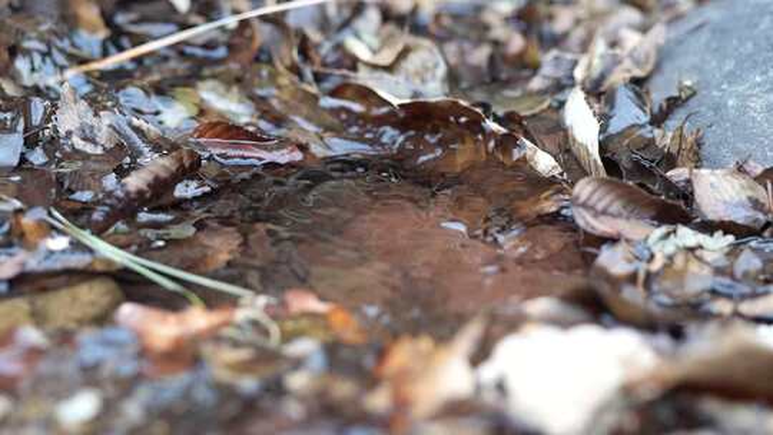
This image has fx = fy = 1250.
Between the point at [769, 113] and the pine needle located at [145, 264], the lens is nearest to the pine needle located at [145, 264].
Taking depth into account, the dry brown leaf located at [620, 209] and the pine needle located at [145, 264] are 196 mm apart.
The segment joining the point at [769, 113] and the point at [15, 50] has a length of 385 mm.
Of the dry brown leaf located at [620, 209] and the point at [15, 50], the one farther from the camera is the point at [15, 50].
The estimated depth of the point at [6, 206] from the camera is 513 mm.
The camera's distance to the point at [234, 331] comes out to 441 mm.
